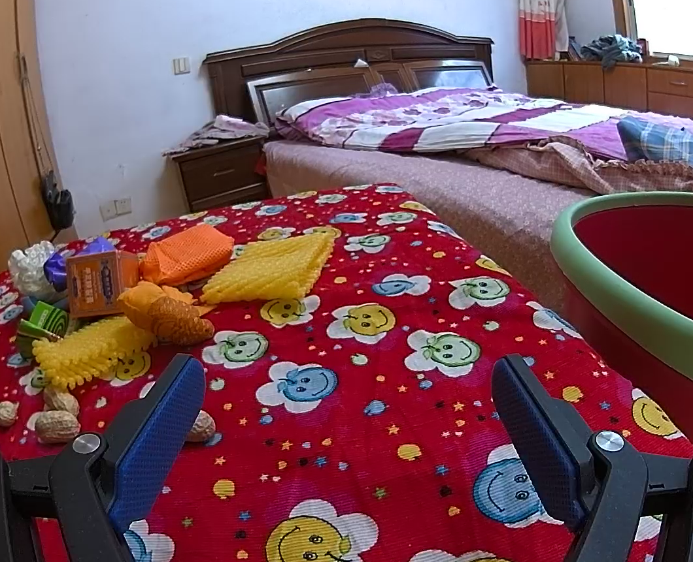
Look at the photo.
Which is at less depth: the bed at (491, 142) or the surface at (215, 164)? The bed at (491, 142)
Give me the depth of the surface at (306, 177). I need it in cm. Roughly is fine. 144 centimeters
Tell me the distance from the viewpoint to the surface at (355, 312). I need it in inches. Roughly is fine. 9 inches
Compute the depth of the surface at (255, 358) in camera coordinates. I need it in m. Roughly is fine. 0.22 meters
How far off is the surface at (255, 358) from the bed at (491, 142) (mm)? 886 millimeters
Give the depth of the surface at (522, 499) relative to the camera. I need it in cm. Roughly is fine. 11 centimeters
